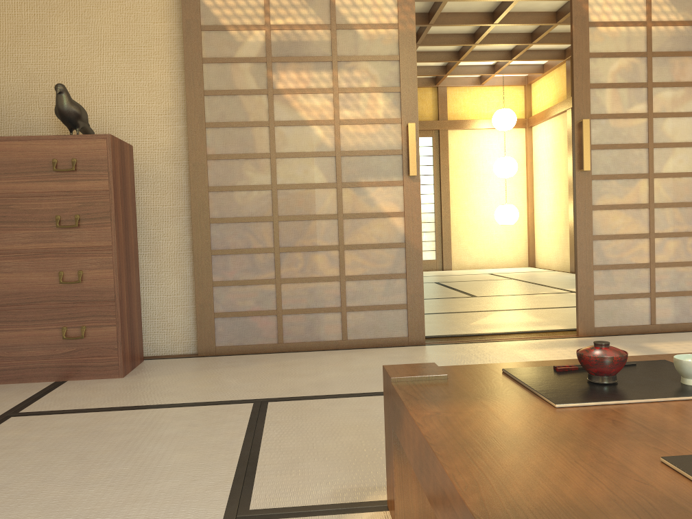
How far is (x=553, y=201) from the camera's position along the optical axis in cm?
894

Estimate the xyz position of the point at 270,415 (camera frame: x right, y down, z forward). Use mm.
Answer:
(-283, 585, 2288)

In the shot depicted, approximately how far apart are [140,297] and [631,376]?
2.89 meters

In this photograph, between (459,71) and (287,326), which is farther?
(459,71)

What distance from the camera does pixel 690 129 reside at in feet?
12.0

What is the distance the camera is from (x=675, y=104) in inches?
144

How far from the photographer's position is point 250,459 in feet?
6.07

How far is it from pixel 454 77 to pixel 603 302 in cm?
663

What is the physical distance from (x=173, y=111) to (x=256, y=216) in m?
0.78

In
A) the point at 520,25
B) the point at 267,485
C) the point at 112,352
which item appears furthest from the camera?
the point at 520,25

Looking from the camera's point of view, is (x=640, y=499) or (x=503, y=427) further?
(x=503, y=427)

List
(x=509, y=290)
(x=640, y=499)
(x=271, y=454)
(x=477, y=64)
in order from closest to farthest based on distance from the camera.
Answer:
(x=640, y=499)
(x=271, y=454)
(x=509, y=290)
(x=477, y=64)

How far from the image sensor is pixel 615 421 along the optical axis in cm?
104

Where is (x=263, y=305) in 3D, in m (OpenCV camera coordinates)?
(-0.47, 0.27, 3.51)

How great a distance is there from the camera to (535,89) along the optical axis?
9454 mm

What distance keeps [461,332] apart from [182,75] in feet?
7.61

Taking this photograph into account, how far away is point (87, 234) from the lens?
2.95m

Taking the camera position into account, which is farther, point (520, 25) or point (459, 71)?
point (459, 71)

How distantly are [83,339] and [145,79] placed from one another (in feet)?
5.03

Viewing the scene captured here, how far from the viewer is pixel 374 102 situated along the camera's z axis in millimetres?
3512

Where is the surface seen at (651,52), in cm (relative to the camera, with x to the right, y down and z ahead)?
(182, -124, 362)

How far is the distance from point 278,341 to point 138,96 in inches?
64.0

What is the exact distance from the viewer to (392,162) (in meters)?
3.53
